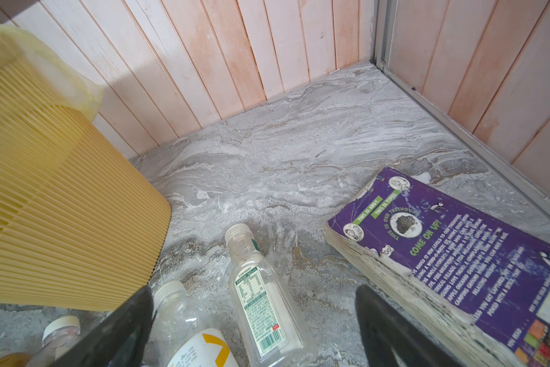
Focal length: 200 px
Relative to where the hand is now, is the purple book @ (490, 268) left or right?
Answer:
Pretty sure it's right.
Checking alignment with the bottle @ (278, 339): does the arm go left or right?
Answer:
It's right for the bottle @ (278, 339).
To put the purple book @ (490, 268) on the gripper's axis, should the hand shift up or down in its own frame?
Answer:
Move the gripper down.
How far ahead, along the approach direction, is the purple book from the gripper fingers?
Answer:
2.7 in in the pointing direction.
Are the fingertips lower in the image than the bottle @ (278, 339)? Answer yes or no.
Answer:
No.
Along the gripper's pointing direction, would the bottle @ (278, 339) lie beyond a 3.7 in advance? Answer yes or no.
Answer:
No
